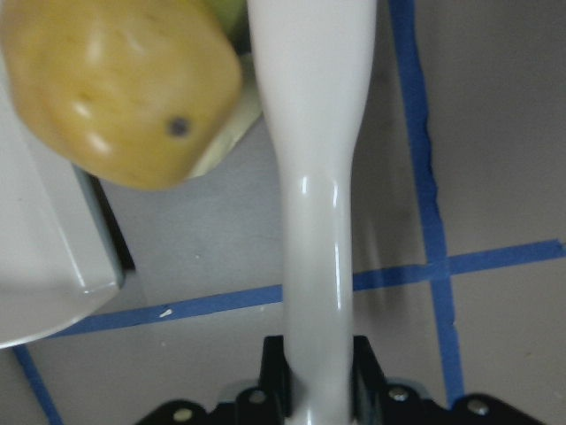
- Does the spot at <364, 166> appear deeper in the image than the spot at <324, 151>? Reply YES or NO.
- YES.
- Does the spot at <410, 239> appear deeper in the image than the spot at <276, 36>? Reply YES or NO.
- YES.
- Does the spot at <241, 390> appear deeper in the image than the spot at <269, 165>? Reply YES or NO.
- NO.
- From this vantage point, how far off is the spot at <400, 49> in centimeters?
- 16.7 centimeters.
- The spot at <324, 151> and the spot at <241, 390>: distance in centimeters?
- 7.4 centimeters.
